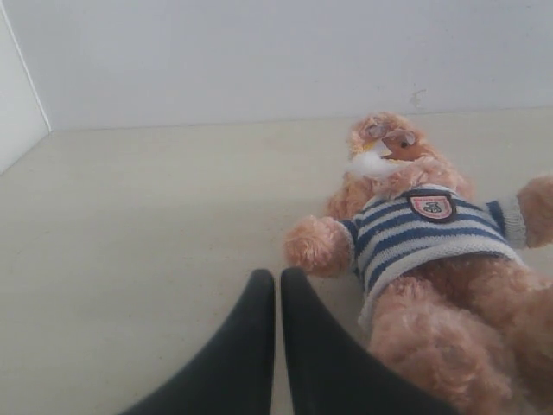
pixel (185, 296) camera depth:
373 mm
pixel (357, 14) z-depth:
563 mm
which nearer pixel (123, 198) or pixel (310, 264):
Pixel (310, 264)
